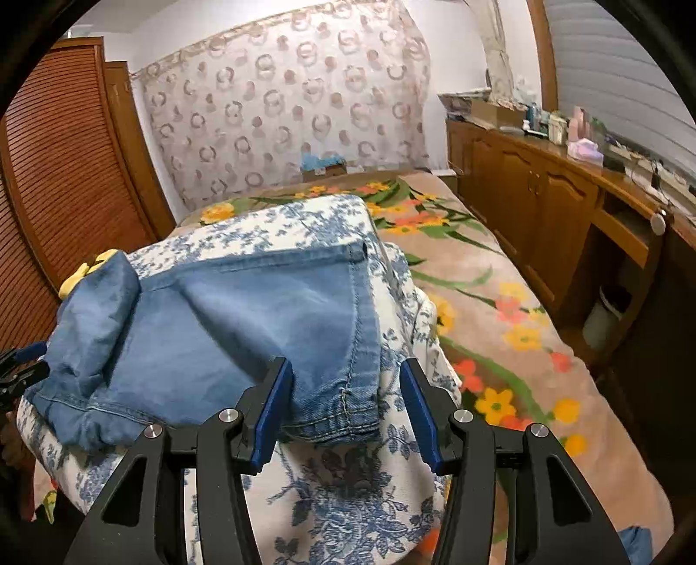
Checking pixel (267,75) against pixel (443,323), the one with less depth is pixel (443,323).
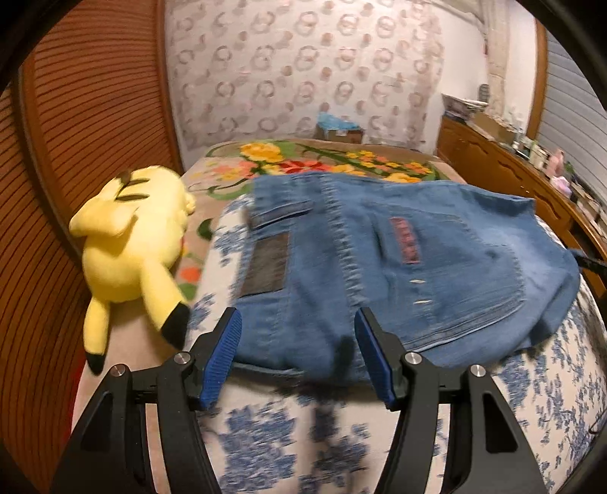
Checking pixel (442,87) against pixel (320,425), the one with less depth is pixel (320,425).
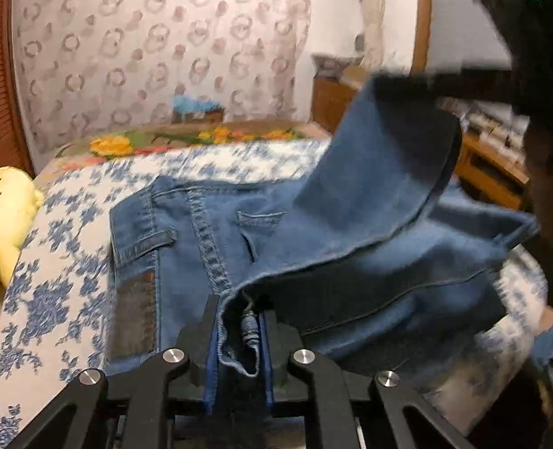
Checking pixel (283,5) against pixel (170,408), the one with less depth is pixel (170,408).
